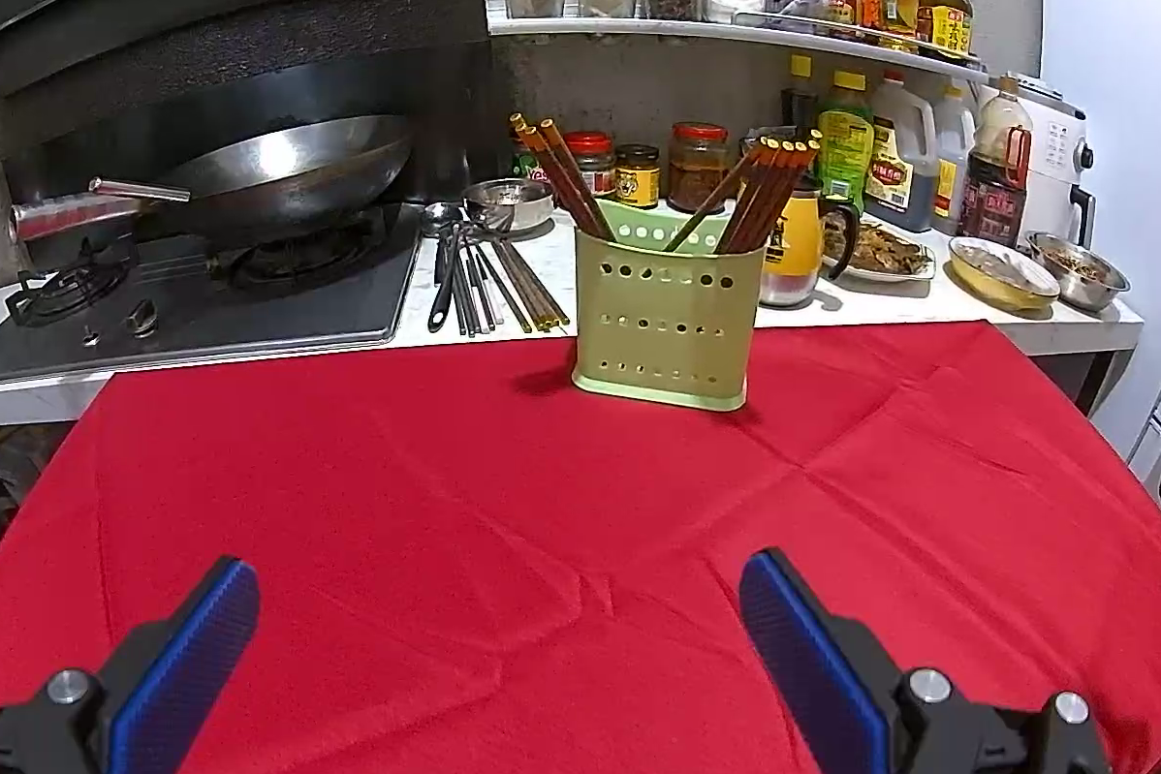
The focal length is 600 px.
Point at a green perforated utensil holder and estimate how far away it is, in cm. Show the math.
Position in the image: (663, 319)
Endpoints: (576, 295), (754, 318)
Size in the image = √((754 − 576)² + (318 − 295)²) = 179 px
Physical size ≈ 13.1 cm
Depth = focal length × physical size ÷ size in the image = 600 × 13.1 ÷ 179 = 43.9 cm
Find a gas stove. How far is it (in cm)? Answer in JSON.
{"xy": [168, 301], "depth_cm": 67.4}
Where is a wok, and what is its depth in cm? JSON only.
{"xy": [281, 183], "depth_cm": 53.6}
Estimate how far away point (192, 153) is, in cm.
81.3
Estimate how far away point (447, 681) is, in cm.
27.8
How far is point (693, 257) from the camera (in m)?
0.381
